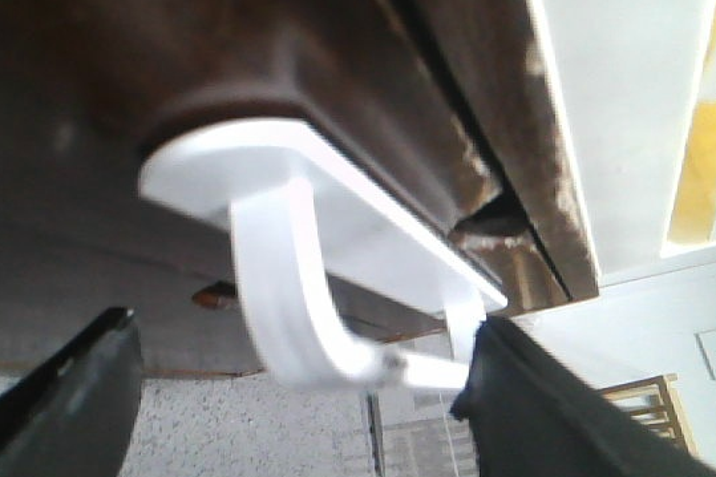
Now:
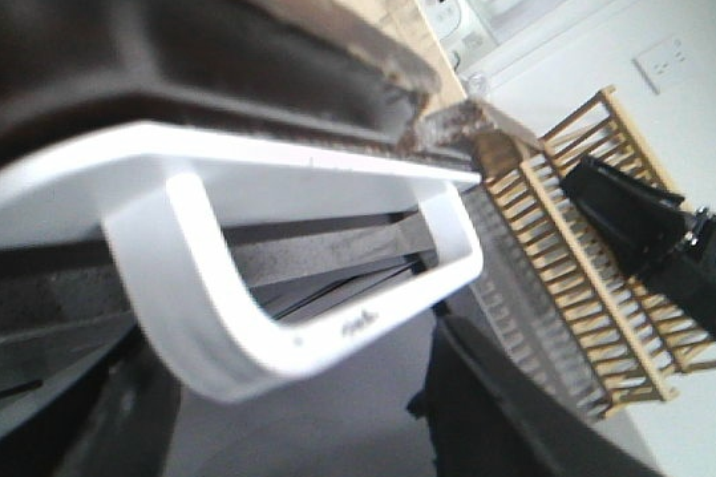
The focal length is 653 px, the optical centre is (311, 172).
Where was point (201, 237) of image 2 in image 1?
moved
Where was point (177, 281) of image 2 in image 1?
moved
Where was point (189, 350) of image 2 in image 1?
moved
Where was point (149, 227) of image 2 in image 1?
moved
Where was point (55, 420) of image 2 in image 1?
on the gripper
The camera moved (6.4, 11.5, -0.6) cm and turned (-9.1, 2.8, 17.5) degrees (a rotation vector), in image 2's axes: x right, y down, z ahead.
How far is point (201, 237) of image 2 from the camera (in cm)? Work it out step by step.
Same point in image 1: it moved, so can't triangulate
Depth ≈ 9.1 cm
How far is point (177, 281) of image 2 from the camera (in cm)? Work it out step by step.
Same point in image 1: it moved, so can't triangulate
Depth ≈ 9.0 cm
